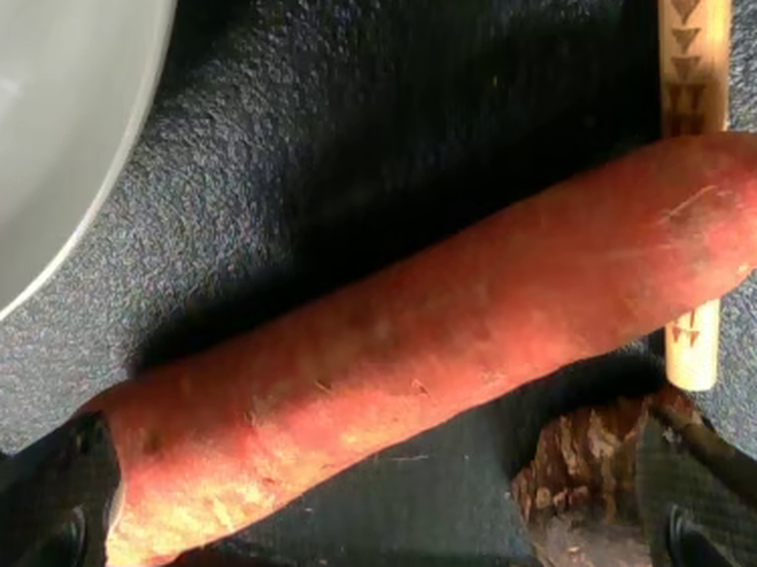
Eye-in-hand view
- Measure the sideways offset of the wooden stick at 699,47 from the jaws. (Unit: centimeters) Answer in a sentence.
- The lateral shift required before the jaws line up with the wooden stick at 699,47 is 4 centimeters to the right.
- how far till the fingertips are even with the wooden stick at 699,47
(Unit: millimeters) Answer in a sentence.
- In the gripper's forward direction, the gap from the tips to the wooden stick at 699,47 measures 6 millimeters.
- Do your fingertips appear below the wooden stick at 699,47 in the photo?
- Yes.
